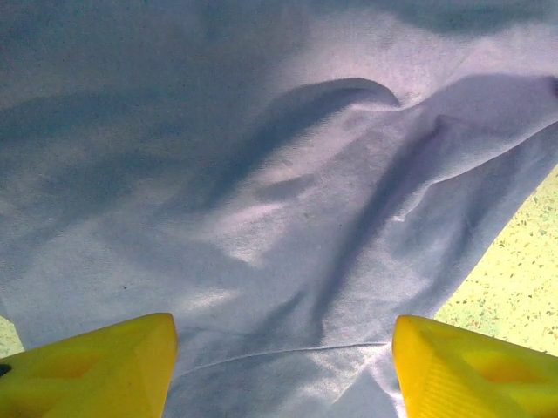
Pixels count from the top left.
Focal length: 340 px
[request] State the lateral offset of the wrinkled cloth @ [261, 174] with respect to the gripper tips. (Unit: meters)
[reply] Left: 0.011 m.
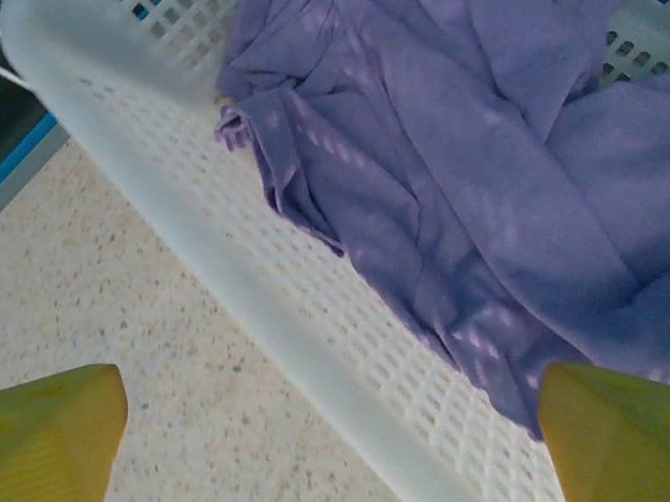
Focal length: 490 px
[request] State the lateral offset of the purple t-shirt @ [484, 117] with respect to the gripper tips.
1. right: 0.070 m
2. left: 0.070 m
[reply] 1.
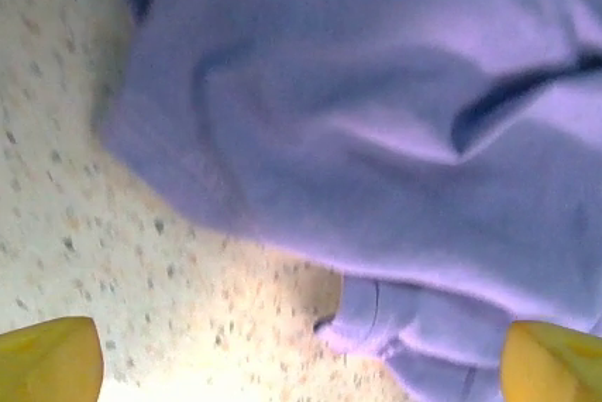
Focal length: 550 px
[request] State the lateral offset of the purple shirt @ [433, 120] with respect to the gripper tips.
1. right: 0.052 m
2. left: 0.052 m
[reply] 1.
